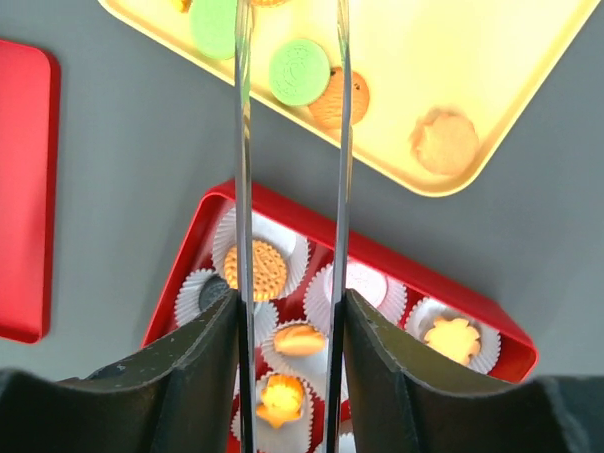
Measured horizontally, which is nearer the left border of the photo: the red lid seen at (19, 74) or the orange cookie seen at (326, 109)?
Options: the orange cookie | the red lid
the red lid
If y counts upward from the bottom of the image, does min(y of the red lid, y of the brown-orange cookie seen at (446, 142)) equal the y of the red lid?
Options: yes | no
no
Split the photo with one vertical cut so the red lid and the brown-orange cookie seen at (446, 142) land in different parts: is the brown-orange cookie seen at (446, 142) in the left or right part?
Options: left | right
right
Is the strip of image to the left of the red box seen at (517, 359) wider than the strip to its right?
Options: no | yes
yes
Scanning the photo from top to bottom, do you reach the red lid after the brown-orange cookie seen at (446, 142)?
Options: yes | no
no
From the camera's view, to catch the orange cookie seen at (326, 109) before it topples sideways into the brown-orange cookie seen at (446, 142), put the support on its left or right side?
Options: left | right
right
